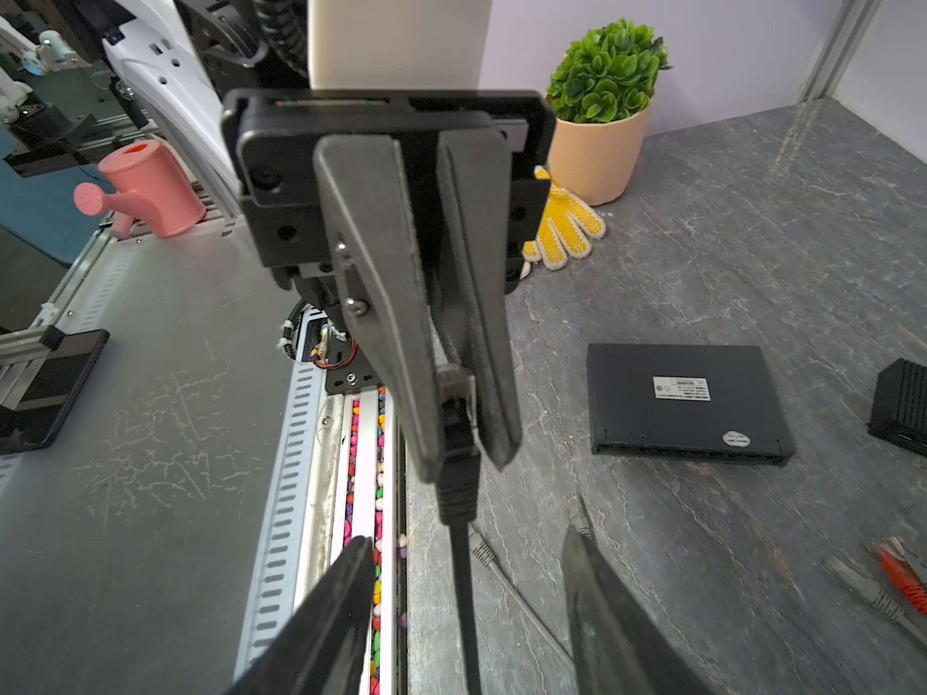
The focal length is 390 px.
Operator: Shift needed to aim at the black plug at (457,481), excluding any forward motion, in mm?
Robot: 1 mm to the left, 6 mm up
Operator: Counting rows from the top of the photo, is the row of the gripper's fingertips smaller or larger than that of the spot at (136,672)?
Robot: smaller
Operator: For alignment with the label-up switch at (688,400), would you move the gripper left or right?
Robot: right
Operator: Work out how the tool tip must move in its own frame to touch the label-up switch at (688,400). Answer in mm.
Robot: 205 mm to the right, 124 mm down, 230 mm forward
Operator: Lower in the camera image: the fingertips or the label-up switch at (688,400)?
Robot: the fingertips
